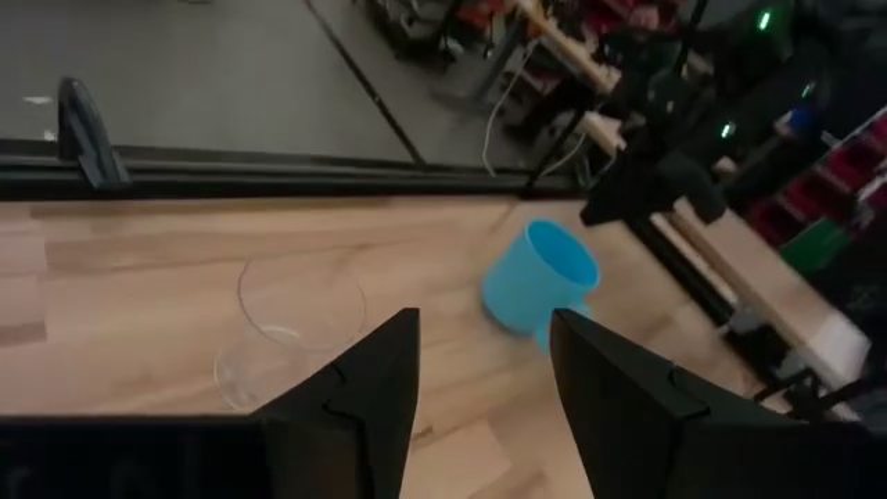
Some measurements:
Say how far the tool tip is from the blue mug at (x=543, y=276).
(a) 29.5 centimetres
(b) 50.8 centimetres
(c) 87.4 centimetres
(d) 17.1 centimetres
a
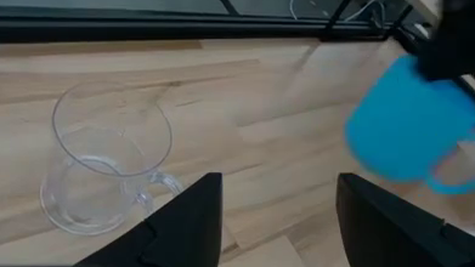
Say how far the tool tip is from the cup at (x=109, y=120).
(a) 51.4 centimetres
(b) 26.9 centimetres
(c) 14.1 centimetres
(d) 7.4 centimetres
b
